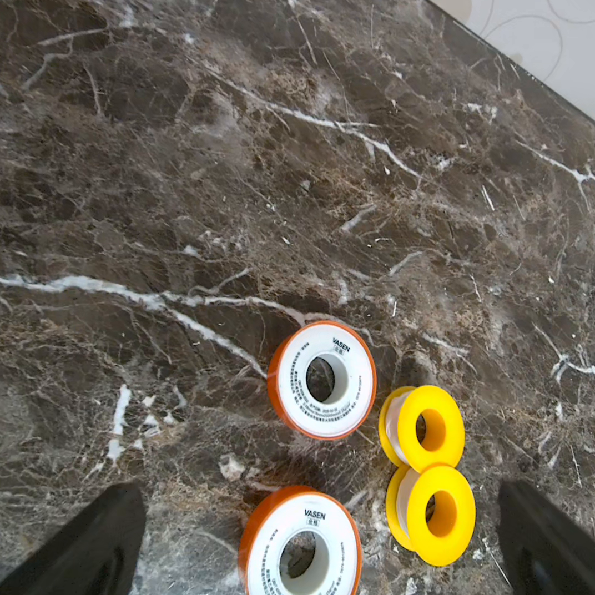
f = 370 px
To aim at the orange-rimmed spool @ (302, 555), where should the TCP go, across and up or down? I need it in inches.
=> 0.4 in to the left; 6.5 in down.
Forward distance along the tool axis, fingertips to the orange-rimmed spool @ (302, 555)? I need it in inches.
=> Approx. 3.2 in.
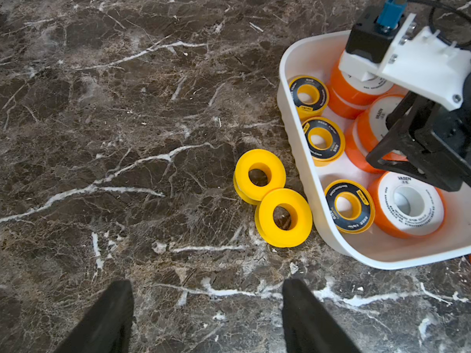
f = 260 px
Forward distance along the tool axis, fingertips to the white-faced orange-rimmed spools @ (409, 203)? I need it in inches.
=> Approx. 6.7 in.
